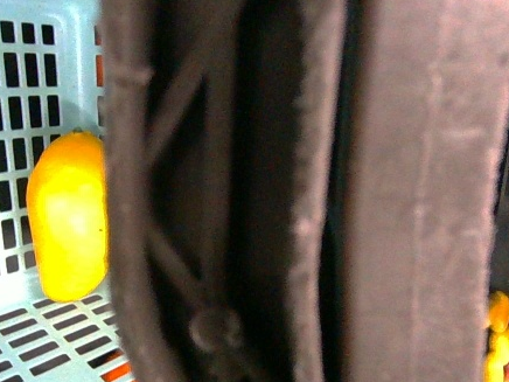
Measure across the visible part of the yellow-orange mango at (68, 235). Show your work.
Physical size ~ 11.1 cm
Endpoints: (63, 135), (73, 302)
Size in the image = sqrt((73 - 63)**2 + (302 - 135)**2) = 167 px
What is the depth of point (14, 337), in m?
0.294
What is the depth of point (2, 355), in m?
0.278
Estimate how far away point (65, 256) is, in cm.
29.2
